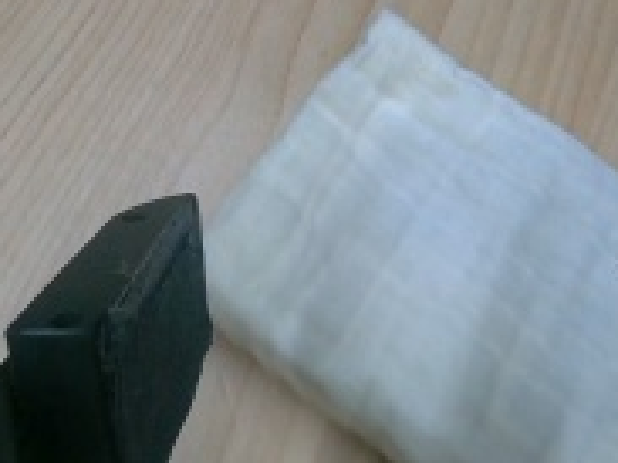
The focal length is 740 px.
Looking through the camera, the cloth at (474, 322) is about 0.150 m away.
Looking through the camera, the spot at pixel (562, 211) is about 0.161 m away.
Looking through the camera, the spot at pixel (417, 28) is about 0.185 m away.
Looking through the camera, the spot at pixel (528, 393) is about 0.143 m away.
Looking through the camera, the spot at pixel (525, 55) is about 0.181 m away.
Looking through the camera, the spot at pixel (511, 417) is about 0.141 m away.
